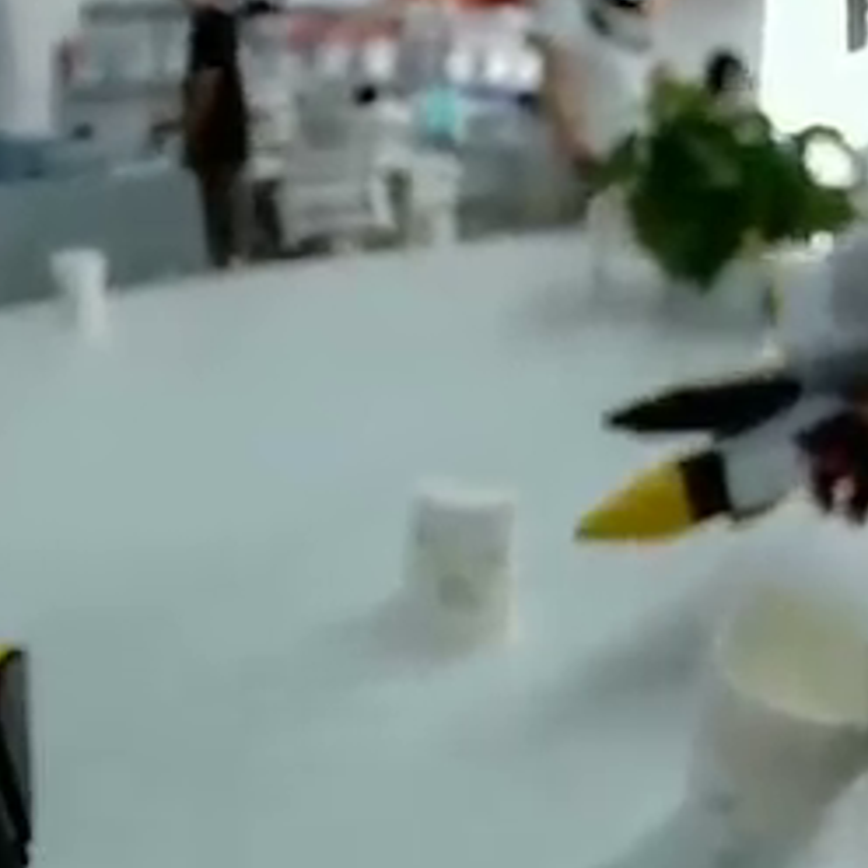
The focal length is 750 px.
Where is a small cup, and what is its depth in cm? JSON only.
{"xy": [463, 526], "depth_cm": 36.0}
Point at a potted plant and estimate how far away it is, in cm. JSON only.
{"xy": [719, 190], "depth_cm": 81.7}
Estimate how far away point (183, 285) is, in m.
1.145
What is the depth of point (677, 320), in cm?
97.1
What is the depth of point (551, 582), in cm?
42.9
